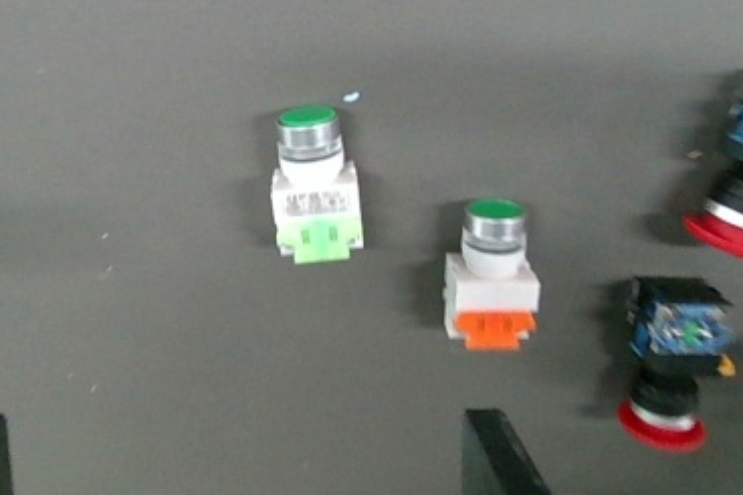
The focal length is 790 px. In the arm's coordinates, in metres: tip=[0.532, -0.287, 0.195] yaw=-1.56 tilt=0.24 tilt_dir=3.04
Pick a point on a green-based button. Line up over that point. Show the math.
Green-based button: pixel (315, 184)
Spot straight below the gripper: (274, 185)
Error right in the image ≈ 0.018 m
Error up in the image ≈ 0.001 m
Image right, in the arm's axes = (cos(yaw), sin(yaw)) = (cos(-1.56), sin(-1.56)) = (0.011, -1.000)
Image up, in the arm's axes = (-sin(yaw), cos(yaw)) = (1.000, 0.011)
Move = error right × image right + error up × image up = 0.018 × (0.011, -1.000) + 0.001 × (1.000, 0.011) = (0.001, -0.018) m
Target = tip + move = (0.532, -0.287) + (0.001, -0.018) = (0.533, -0.305) m
Distance to move = √(0.001² + (-0.018)²) = 0.018 m
Lined up before moving (within 0.02 m)? 0.018 < 0.02, so yes
